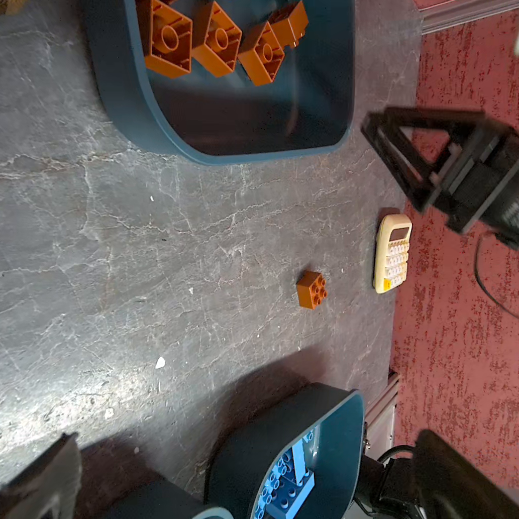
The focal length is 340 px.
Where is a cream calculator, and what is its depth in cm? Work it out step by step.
Pixel: (392, 254)
Edges: (387, 291), (396, 212)
Span in the image = sqrt((396 - 387)**2 + (291 - 212)**2) = 80 px
True span ~ 13.4 cm
Depth = focal length * true span / span in the image = 340 * 13.4 / 80 = 57.0 cm
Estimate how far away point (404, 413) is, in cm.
81.5
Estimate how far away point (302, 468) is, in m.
0.407
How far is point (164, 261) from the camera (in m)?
0.264
